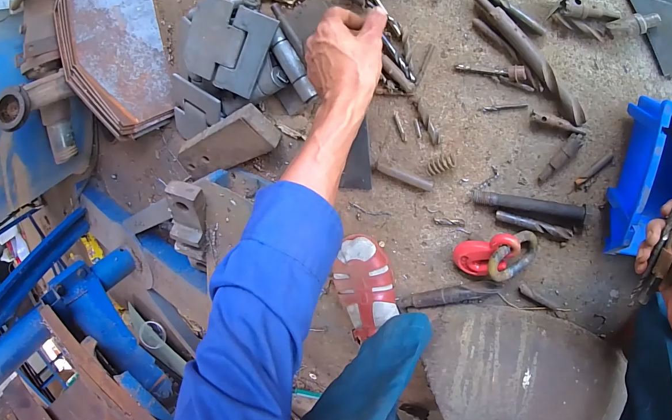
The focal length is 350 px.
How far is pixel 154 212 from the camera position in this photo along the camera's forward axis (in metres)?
0.673

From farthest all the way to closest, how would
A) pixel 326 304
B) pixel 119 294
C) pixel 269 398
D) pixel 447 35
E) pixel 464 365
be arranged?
pixel 119 294
pixel 326 304
pixel 464 365
pixel 447 35
pixel 269 398

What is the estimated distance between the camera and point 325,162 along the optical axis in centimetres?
31.6

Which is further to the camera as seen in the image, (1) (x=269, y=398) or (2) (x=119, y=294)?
(2) (x=119, y=294)

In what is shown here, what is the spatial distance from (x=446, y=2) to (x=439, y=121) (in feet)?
0.482

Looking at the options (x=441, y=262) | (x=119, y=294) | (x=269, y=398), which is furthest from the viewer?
(x=119, y=294)

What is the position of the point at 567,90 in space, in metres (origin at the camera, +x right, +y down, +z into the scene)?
(0.254, -0.135, 0.315)

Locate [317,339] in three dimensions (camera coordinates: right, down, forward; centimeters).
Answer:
(-4.3, 26.7, 69.9)

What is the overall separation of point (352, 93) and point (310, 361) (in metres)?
0.635

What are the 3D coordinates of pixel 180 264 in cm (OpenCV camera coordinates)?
(-35.3, 12.2, 73.9)

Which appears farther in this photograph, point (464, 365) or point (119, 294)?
point (119, 294)

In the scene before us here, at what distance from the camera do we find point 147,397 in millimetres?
420

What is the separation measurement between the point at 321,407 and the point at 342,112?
1.006ft

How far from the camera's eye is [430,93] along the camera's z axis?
1.306 ft

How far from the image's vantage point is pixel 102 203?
83.6 cm

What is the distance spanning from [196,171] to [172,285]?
1.092 feet

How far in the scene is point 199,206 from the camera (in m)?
0.534

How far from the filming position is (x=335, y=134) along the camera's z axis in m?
0.321

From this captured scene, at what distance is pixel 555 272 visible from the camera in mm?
420

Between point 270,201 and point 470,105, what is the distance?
25.7 centimetres

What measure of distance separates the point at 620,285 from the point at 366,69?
1.483ft

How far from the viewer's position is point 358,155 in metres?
0.474

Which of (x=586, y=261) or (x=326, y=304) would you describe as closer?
(x=586, y=261)
